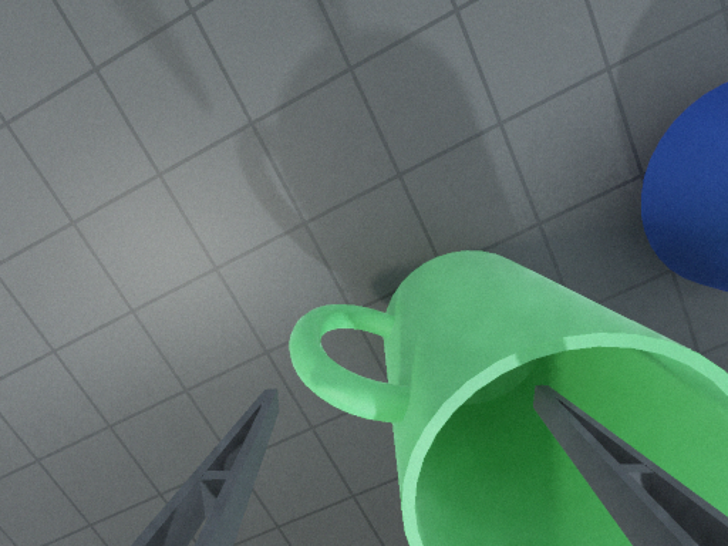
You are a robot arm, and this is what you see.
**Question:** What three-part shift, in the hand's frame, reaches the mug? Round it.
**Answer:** 5 centimeters right, 6 centimeters down and 6 centimeters forward

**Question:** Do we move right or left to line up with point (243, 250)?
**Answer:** Left

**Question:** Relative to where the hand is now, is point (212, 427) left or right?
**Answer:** Left

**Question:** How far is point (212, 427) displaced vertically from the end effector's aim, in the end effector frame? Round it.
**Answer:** 8 centimeters down

